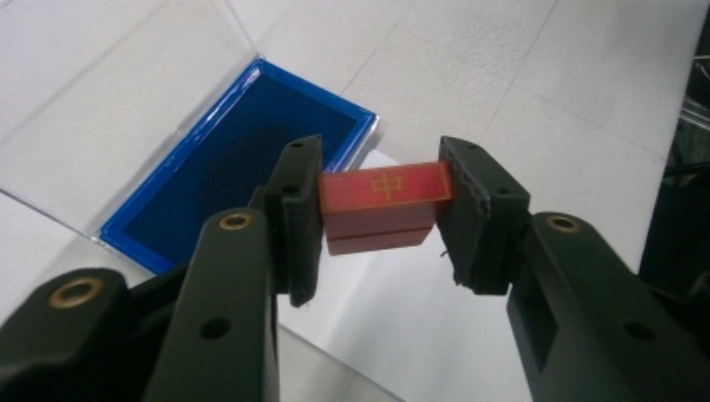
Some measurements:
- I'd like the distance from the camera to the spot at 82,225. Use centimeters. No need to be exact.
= 19
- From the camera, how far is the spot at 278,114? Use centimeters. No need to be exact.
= 21
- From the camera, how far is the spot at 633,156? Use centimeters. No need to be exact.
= 23
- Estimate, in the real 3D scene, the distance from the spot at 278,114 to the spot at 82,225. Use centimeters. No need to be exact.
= 12
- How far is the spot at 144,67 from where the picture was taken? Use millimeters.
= 231
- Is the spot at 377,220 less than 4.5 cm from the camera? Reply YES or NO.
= NO
